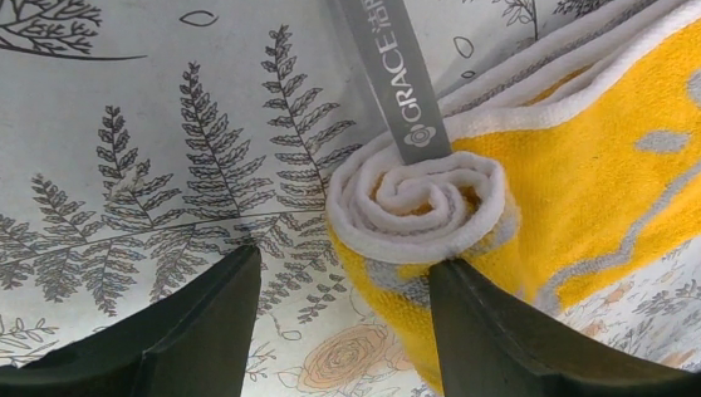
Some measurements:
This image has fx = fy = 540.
Out of pixel <240, 21> and pixel <435, 58>, closest to the camera is pixel <240, 21>.
Comparing pixel <181, 226> with pixel <140, 328>, the nearer to the camera is pixel <140, 328>.
From pixel <140, 328> to the grey tag at <376, 29> it is 3 in.
Measured point to point, pixel <181, 226> and pixel <326, 47> are 2 in apart.
A string stretched from pixel <172, 243> to pixel <435, 58> would measure 3 in.
Pixel <172, 243> lies at roughly 5 in from the camera.
The camera's distance to the grey tag at <376, 29> comes out to 5 in.
Pixel <425, 138> has a depth from the camera of 5 in.
